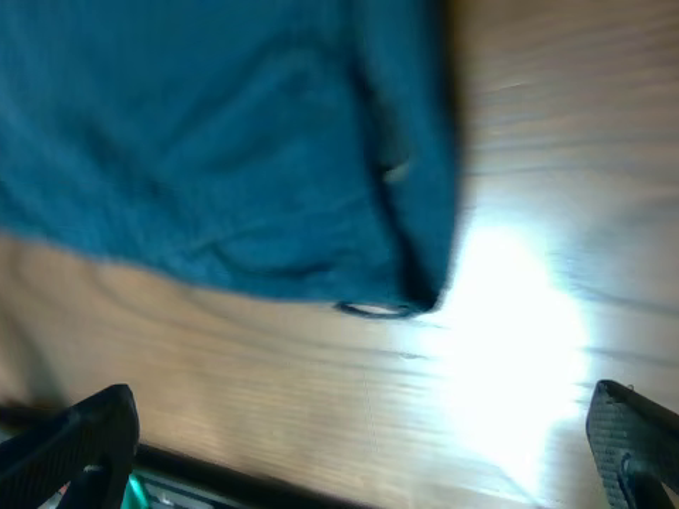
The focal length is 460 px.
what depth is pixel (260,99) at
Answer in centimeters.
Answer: 22.5 cm
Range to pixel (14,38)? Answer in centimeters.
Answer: 29.8 cm
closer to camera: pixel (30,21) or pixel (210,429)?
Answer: pixel (30,21)
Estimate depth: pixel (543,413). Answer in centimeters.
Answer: 21.6 cm
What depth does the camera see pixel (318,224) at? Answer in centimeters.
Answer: 23.4 cm
